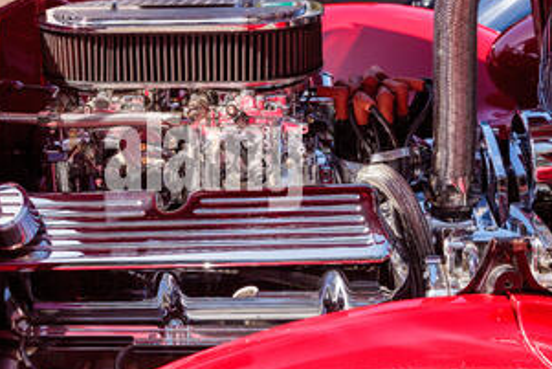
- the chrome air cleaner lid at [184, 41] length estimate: 0.3m
